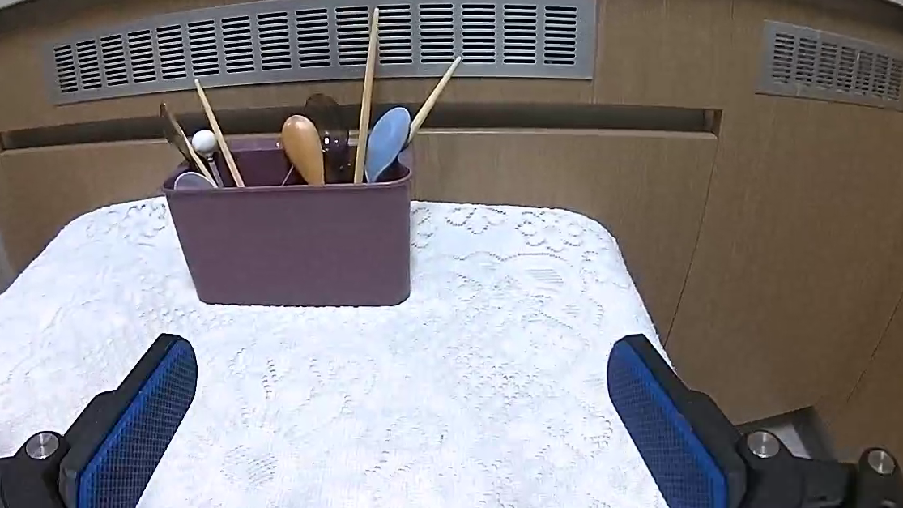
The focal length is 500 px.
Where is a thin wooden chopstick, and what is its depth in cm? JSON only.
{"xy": [447, 74], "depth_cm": 40.5}
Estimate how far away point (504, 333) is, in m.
0.341
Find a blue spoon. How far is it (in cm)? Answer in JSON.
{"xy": [389, 137], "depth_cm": 38.2}
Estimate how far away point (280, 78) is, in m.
0.454
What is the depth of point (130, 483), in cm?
7.1
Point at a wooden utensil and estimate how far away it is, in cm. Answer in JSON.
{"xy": [213, 122], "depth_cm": 40.2}
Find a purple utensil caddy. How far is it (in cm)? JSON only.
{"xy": [263, 243], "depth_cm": 35.3}
